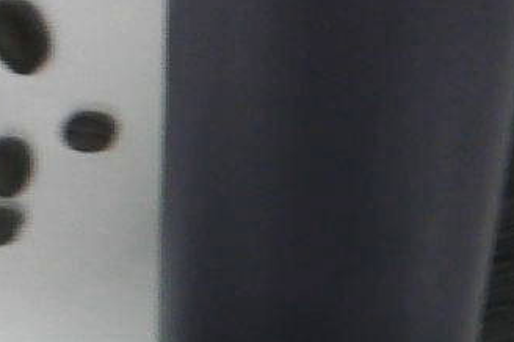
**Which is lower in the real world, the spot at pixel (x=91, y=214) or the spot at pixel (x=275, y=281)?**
the spot at pixel (x=91, y=214)

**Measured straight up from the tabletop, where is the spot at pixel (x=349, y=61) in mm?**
73 mm

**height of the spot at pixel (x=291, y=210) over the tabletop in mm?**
74 mm

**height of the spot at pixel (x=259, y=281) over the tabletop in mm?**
73 mm

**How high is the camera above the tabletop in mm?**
136 mm

